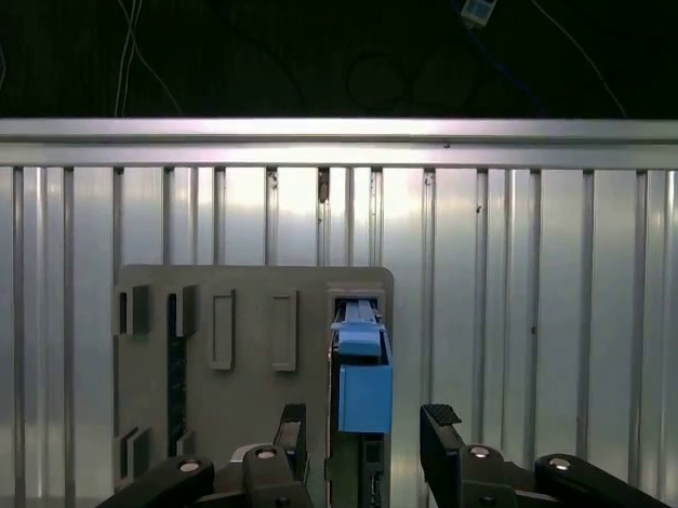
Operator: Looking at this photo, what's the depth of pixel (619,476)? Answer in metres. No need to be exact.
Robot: 0.33 metres
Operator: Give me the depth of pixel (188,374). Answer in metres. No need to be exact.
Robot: 0.32 metres
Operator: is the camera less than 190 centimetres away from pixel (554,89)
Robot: Yes
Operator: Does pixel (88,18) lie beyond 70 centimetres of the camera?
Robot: Yes
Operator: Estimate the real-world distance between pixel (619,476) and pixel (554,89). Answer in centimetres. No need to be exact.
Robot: 109 centimetres
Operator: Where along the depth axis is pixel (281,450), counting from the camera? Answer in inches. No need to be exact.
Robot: 4 inches
